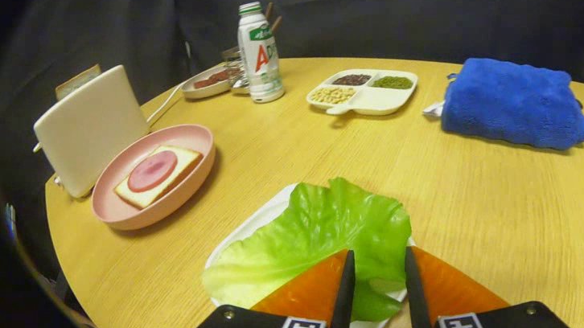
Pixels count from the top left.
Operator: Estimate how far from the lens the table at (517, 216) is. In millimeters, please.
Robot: 154 millimeters
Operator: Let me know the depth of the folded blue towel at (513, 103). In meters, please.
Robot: 0.209 meters
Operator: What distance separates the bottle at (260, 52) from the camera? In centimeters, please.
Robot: 42.6 centimeters
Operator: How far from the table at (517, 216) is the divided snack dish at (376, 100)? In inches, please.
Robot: 11.1 inches
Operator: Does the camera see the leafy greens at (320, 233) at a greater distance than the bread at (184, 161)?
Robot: no
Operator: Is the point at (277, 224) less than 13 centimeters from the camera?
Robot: no
